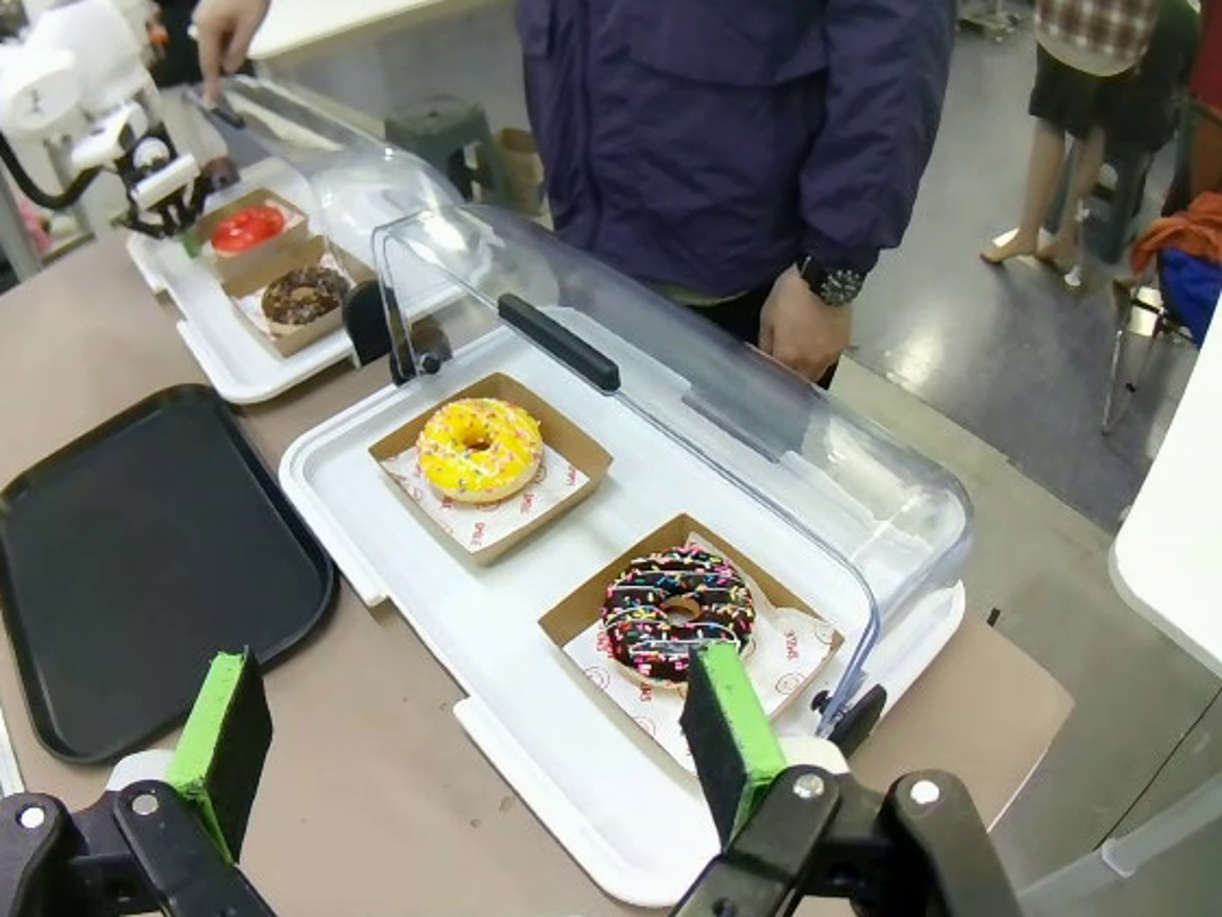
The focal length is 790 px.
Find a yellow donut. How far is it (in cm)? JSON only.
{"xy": [478, 445], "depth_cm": 60.0}
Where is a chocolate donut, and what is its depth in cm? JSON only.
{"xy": [682, 597], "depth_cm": 46.5}
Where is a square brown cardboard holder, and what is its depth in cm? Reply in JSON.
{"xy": [565, 438], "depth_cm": 59.9}
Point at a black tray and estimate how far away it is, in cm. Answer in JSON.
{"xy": [149, 547], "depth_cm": 59.4}
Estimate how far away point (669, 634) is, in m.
0.450
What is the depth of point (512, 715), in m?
0.460
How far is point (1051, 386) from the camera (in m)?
1.594
